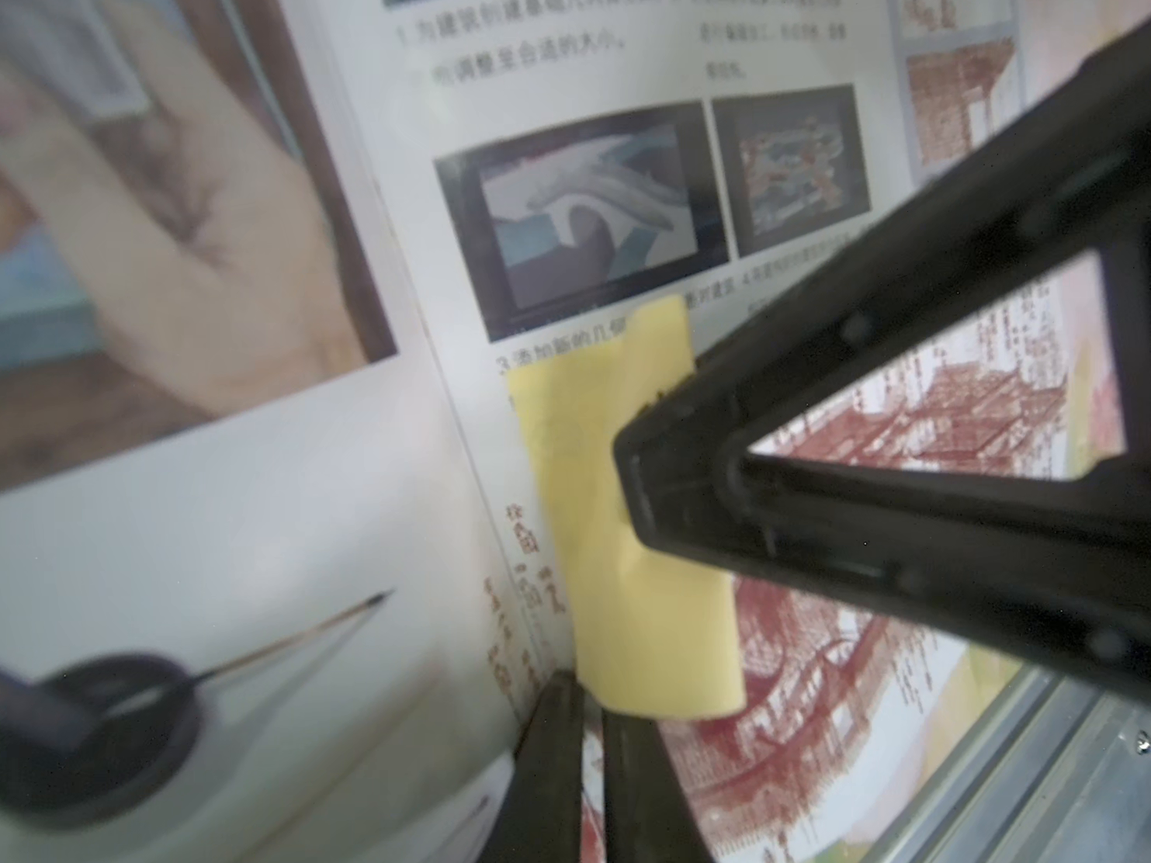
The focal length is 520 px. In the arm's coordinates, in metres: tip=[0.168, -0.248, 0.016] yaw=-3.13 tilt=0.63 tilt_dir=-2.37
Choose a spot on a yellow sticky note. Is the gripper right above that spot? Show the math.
Yellow sticky note: pixel (633, 579)
Going straight down, the gripper lands at: (595, 699)
Offset right in the image ≈ 0.004 m
Offset up in the image ≈ 0.023 m
Image right, in the arm's axes = (cos(yaw), sin(yaw)) = (cos(-3.13), sin(-3.13)) = (-1.000, -0.012)
Image up, in the arm's axes = (-sin(yaw), cos(yaw)) = (0.012, -1.000)
Move = offset right * image right + offset up * image up = 0.004 * (-1.000, -0.012) + 0.023 * (0.012, -1.000) = (-0.004, -0.023) m
Target = tip + move = (0.168, -0.248) + (-0.004, -0.023) = (0.164, -0.271) m
Length of the move = sqrt((-0.004)^2 + (-0.023)^2) = 0.023 m
Lined up (within 0.02 m)? 0.023 >= 0.02, so no
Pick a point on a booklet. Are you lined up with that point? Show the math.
Booklet: pixel (179, 564)
Going straight down, the gripper lands at: (595, 699)
Offset right in the image ≈ -0.059 m
Offset up in the image ≈ 0.035 m
Image right, in the arm's axes = (cos(yaw), sin(yaw)) = (cos(-3.13), sin(-3.13)) = (-1.000, -0.012)
Image up, in the arm's axes = (-sin(yaw), cos(yaw)) = (0.012, -1.000)
Move = offset right * image right + offset up * image up = -0.059 * (-1.000, -0.012) + 0.035 * (0.012, -1.000) = (0.059, -0.034) m
Target = tip + move = (0.168, -0.248) + (0.059, -0.034) = (0.227, -0.282) m
Length of the move = sqrt(0.059^2 + (-0.034)^2) = 0.068 m
Lined up (within 0.02 m)? 0.068 >= 0.02, so no
